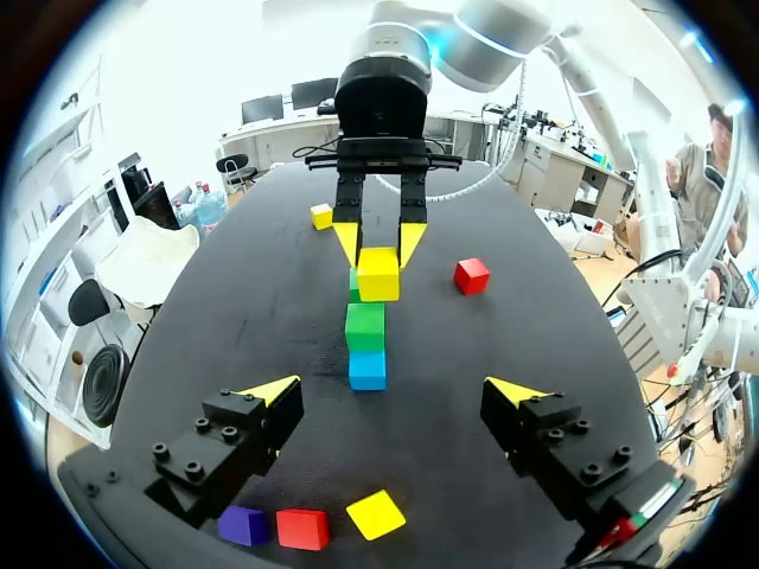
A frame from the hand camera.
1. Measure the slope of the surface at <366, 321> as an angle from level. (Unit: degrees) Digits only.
1
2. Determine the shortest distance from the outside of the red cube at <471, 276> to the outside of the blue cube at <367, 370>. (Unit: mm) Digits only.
135
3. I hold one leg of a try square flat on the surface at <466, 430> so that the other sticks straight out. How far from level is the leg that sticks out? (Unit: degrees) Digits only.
90
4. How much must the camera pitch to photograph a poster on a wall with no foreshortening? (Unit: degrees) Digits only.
45
